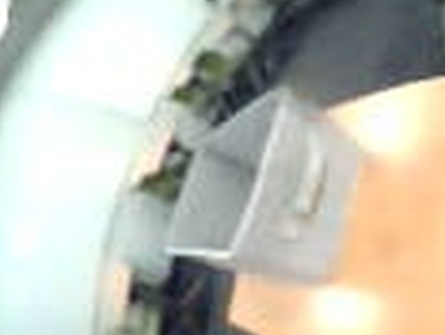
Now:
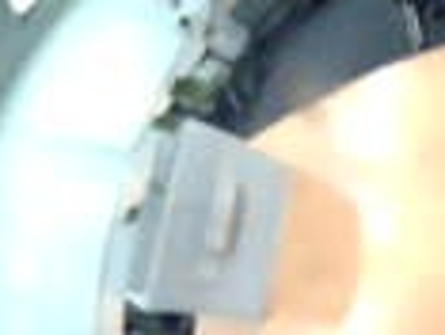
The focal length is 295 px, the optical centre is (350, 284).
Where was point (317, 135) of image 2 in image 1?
[378, 121]
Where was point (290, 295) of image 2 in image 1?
[354, 263]
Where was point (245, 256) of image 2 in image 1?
[320, 223]
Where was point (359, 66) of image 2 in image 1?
[390, 59]
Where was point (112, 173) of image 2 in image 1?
[123, 141]
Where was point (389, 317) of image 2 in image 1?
out of view
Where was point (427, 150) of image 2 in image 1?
out of view
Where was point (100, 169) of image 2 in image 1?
[114, 136]
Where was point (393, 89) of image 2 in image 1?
out of view
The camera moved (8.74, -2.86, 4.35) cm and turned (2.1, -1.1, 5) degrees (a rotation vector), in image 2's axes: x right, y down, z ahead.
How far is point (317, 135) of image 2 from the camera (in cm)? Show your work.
Same point in image 1: (378, 121)
Lens distortion: too large to triangulate
Estimated depth ≈ 39.7 cm
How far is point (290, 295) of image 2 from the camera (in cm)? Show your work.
Same point in image 1: (354, 263)
Lens distortion: small
Corrected for the turn = (354, 263) rotated by (-2.1, 1.1, -5) degrees = (358, 273)
Shift in x = 358 - 290 = 68 px
Pixels from centre = 358 - 350 = 8 px
Depth = (focal length × move right - pixels from centre × move ahead) / shift = (295 × 8.74 - 8 × 4.35) / 68 = (2578.3 - 34.8) / 68 = 2543.5 / 68 = 37.4 cm
